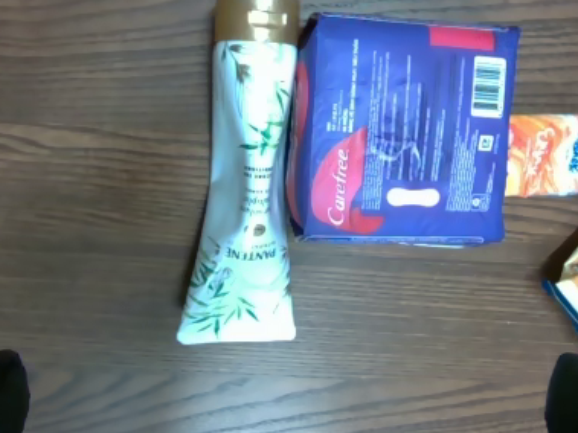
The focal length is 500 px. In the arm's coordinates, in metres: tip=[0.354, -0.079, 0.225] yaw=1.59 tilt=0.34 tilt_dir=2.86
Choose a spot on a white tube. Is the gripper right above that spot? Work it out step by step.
White tube: pixel (243, 191)
Going straight down, the gripper lands at: (243, 222)
Error right in the image ≈ 0.000 m
Error up in the image ≈ 0.017 m
Image right, in the arm's axes = (cos(yaw), sin(yaw)) = (cos(1.59), sin(1.59)) = (-0.019, 1.000)
Image up, in the arm's axes = (-sin(yaw), cos(yaw)) = (-1.000, -0.019)
Move = error right · image right + error up · image up = 0.000 · (-0.019, 1.000) + 0.017 · (-1.000, -0.019) = (-0.017, 0.000) m
New position = tip + move = (0.354, -0.079) + (-0.017, 0.000) = (0.337, -0.079) m
Distance to move = √((-0.017)² + 0.000²) = 0.017 m
Lined up (within 0.02 m)? 0.017 < 0.02, so yes
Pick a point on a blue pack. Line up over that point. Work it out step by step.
Blue pack: pixel (403, 128)
Going straight down, the gripper lands at: (243, 222)
Error right in the image ≈ 0.086 m
Error up in the image ≈ 0.052 m
Image right, in the arm's axes = (cos(yaw), sin(yaw)) = (cos(1.59), sin(1.59)) = (-0.019, 1.000)
Image up, in the arm's axes = (-sin(yaw), cos(yaw)) = (-1.000, -0.019)
Move = error right · image right + error up · image up = 0.086 · (-0.019, 1.000) + 0.052 · (-1.000, -0.019) = (-0.054, 0.085) m
New position = tip + move = (0.354, -0.079) + (-0.054, 0.085) = (0.300, 0.006) m
Distance to move = √((-0.054)² + 0.085²) = 0.101 m
Lined up before moving (within 0.02 m)? 0.101 ≥ 0.02, so no
